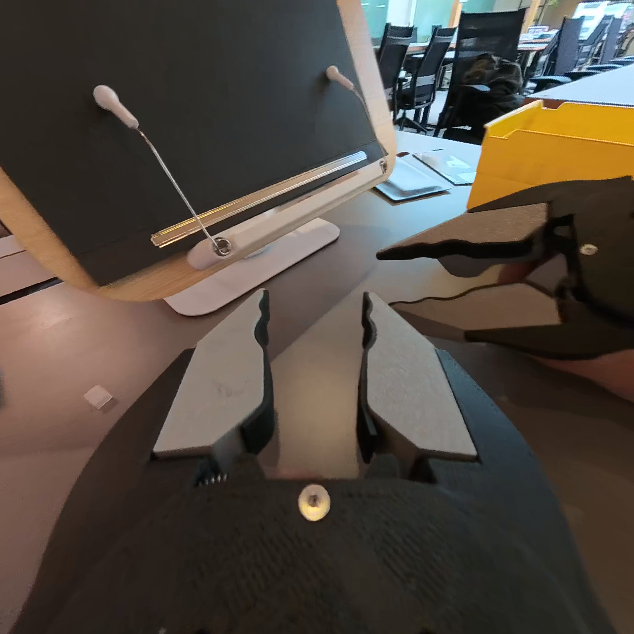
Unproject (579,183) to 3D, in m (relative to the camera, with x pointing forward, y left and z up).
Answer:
(0.144, -0.142, 0.072)

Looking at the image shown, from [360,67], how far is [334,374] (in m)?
0.299

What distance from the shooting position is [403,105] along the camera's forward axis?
318.9cm

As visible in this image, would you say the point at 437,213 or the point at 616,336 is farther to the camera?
the point at 437,213

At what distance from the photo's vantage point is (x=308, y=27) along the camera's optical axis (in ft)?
0.724

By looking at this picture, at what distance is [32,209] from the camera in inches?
4.92

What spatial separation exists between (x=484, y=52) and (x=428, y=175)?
1975mm

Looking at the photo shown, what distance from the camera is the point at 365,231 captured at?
0.358 meters

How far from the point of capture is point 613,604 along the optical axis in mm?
119

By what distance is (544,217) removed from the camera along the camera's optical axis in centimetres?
14.7

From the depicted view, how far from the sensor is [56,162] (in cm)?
12.8

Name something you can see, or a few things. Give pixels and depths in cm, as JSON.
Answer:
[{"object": "yellow box", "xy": [555, 151], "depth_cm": 28.8}, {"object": "foot plate", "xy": [261, 271], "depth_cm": 29.5}, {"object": "bench", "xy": [61, 343], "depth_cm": 23.4}, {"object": "book stand", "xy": [192, 103], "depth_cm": 16.5}]

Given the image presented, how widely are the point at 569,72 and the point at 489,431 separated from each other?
3.217m

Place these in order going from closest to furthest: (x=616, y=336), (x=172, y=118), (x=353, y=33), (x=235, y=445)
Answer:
(x=235, y=445)
(x=616, y=336)
(x=172, y=118)
(x=353, y=33)

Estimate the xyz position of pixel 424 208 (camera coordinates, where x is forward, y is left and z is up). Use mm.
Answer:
(401, -162, 163)

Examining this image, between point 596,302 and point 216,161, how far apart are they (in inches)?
8.74

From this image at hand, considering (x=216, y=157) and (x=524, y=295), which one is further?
(x=216, y=157)

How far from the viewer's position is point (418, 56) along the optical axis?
311.5 centimetres
